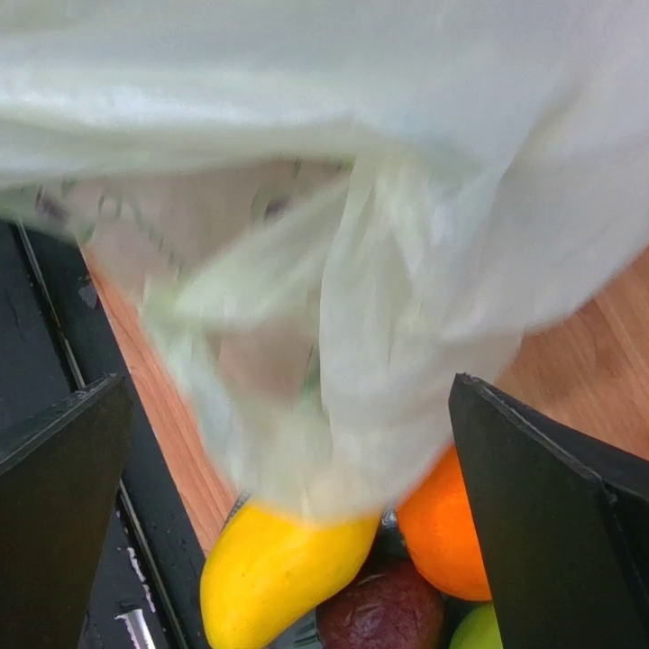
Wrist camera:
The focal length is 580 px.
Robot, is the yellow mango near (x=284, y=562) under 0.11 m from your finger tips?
no
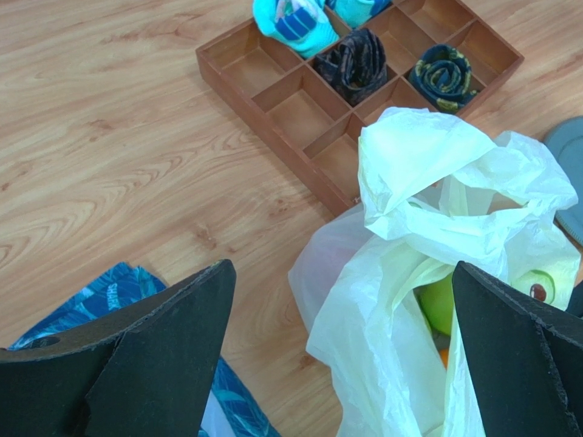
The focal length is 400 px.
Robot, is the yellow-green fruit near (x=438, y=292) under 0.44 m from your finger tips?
yes
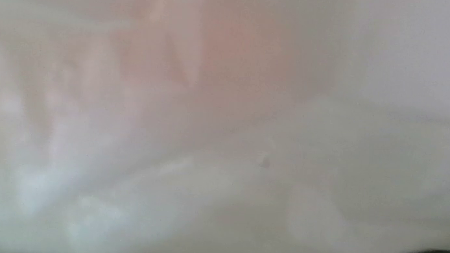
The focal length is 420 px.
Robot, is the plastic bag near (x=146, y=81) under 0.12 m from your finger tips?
yes
